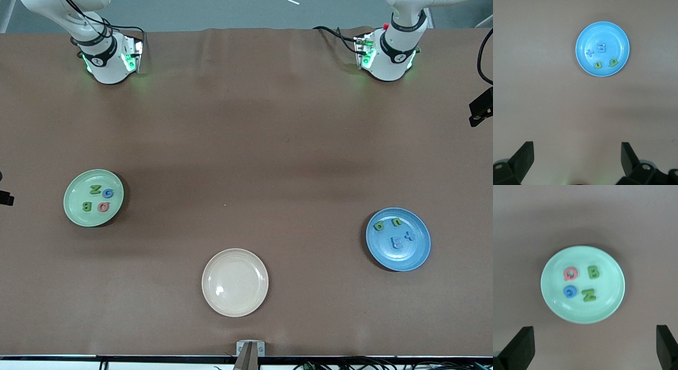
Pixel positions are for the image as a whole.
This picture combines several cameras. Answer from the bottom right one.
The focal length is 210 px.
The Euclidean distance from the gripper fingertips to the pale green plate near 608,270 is 33.5cm.
